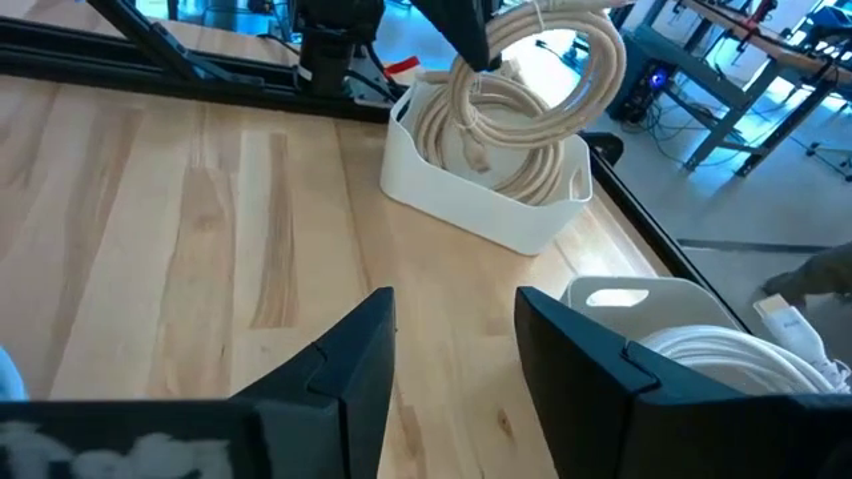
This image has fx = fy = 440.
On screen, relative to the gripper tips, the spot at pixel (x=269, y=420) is lower.
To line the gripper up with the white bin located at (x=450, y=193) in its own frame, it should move 0.013 meters to the right and 0.047 meters down.
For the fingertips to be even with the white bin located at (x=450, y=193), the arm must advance 0.296 meters.
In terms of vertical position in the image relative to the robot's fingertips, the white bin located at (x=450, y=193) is further up.
